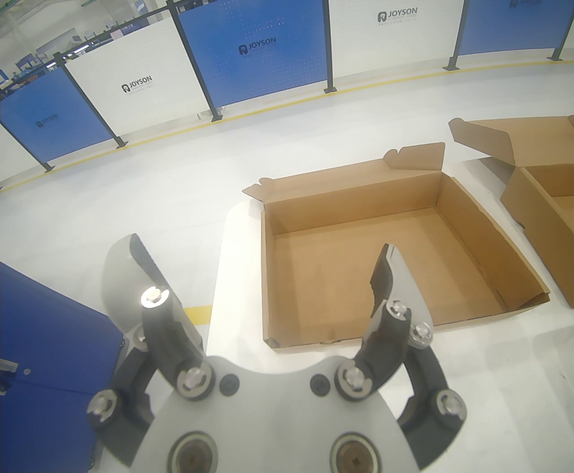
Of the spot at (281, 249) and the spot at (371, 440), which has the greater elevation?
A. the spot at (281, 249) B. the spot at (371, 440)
B. the spot at (371, 440)
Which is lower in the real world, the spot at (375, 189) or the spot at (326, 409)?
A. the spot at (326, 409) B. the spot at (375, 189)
B. the spot at (375, 189)
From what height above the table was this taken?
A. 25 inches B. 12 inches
B. 12 inches
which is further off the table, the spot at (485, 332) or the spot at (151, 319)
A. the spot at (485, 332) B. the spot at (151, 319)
B. the spot at (151, 319)
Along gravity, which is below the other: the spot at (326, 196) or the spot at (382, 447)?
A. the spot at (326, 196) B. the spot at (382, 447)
A. the spot at (326, 196)
